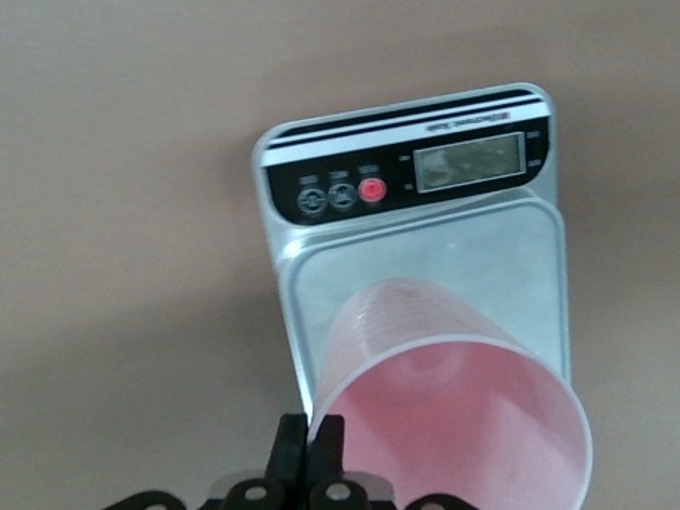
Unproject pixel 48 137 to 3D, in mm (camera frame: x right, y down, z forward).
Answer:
(-132, -53, 258)

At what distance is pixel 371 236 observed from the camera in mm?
272

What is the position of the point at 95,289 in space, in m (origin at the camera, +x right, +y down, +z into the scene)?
(-0.122, 0.017, 0.288)

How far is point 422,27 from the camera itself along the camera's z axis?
0.872 ft

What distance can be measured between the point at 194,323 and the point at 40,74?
13.9cm

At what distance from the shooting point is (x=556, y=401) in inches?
6.78

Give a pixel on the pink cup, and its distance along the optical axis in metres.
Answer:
[461,421], 0.225 metres

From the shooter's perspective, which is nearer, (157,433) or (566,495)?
(566,495)

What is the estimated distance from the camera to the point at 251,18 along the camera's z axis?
252 mm

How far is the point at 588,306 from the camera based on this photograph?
13.48 inches

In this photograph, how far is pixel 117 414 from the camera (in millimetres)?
316

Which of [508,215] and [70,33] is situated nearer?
[70,33]

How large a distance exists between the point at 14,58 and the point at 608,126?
289mm

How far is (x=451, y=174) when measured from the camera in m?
0.269

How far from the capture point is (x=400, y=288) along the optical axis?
256 mm

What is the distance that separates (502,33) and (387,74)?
60mm

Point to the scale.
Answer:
(409, 175)

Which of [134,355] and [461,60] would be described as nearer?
[461,60]

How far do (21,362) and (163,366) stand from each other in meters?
0.070
